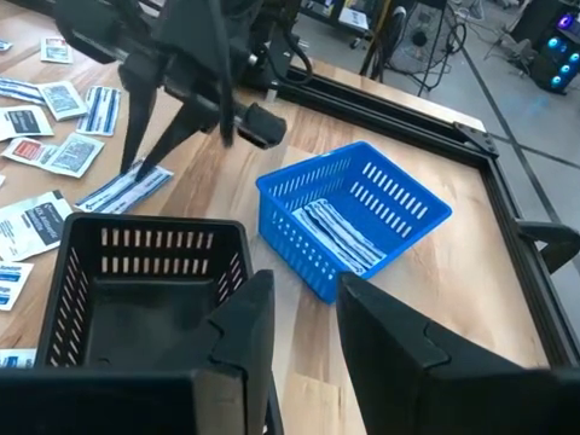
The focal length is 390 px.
I need the distance between the fingertips and the blue basket at <384, 203>.
Close to 0.308 metres.

I need to know whether the black basket at <175, 255> is less than 0.3 metres from the hand's fingertips.
Yes.

How far is the small white packet at <24, 225> laterally from where the fingertips are?
Approximately 0.192 metres left.

fingertips to the small white packet at <24, 225>, forward component along the approach axis only?
Roughly 0.172 metres ahead of the tips.

